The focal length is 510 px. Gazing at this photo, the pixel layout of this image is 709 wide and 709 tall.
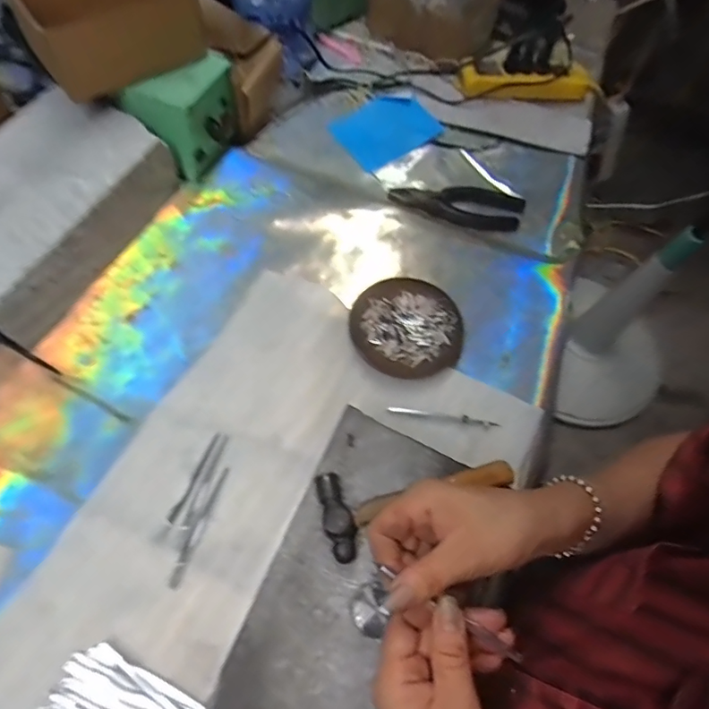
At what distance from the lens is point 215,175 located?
61.3 cm

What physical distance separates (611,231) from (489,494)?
1157 mm

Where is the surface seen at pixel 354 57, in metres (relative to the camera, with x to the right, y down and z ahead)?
(-0.001, -0.435, 0.744)

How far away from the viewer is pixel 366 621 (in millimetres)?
347

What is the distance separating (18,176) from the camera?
48.4cm

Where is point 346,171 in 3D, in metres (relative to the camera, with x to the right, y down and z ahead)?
(-0.009, -0.226, 0.627)

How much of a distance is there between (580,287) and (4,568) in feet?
4.21

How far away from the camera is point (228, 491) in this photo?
1.486ft

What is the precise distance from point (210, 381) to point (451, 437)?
24.2cm

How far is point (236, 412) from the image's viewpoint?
1.590 ft

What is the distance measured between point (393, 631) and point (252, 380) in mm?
273

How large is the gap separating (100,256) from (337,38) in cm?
49.8

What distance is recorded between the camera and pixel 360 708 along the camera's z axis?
342mm

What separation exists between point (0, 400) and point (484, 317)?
48.5 cm

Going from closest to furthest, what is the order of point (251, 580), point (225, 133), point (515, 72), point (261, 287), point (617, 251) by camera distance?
point (251, 580) < point (261, 287) < point (225, 133) < point (515, 72) < point (617, 251)

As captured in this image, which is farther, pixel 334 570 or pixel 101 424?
pixel 101 424

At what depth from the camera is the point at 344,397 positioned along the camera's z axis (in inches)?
19.62

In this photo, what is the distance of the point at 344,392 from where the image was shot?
499mm

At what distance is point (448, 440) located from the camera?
19.60 inches

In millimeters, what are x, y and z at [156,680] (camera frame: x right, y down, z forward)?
(-152, 250, 389)

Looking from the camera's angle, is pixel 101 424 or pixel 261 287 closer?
pixel 101 424

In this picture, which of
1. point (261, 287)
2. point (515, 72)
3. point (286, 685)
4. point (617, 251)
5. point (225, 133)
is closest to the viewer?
point (286, 685)

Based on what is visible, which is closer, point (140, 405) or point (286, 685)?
point (286, 685)
